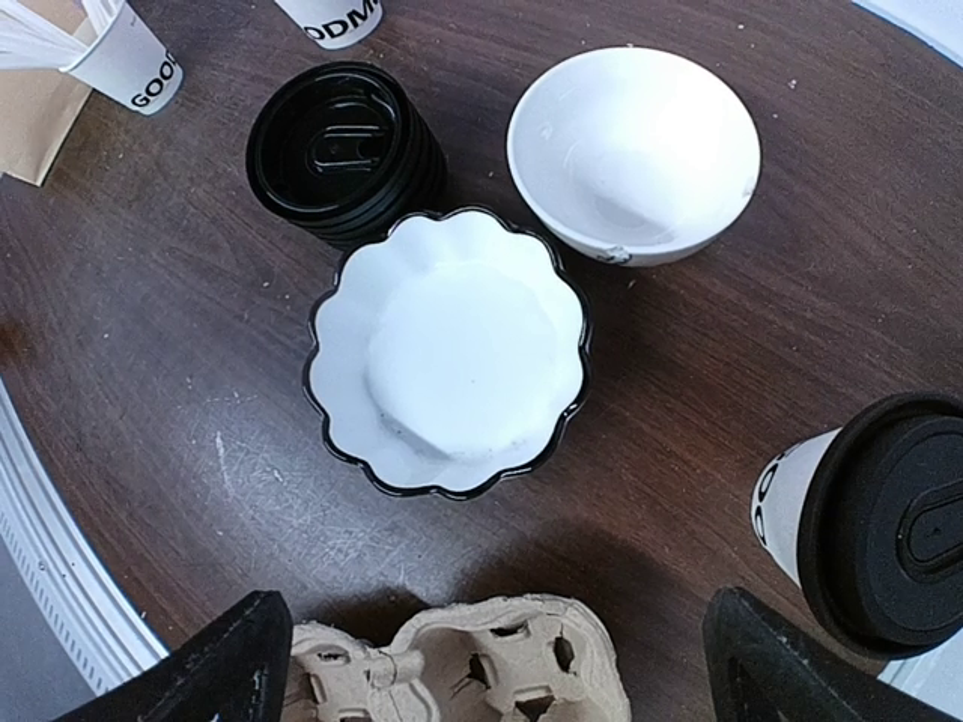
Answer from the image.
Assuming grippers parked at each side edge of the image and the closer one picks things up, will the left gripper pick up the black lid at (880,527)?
No
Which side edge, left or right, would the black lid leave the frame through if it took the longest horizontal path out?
Left
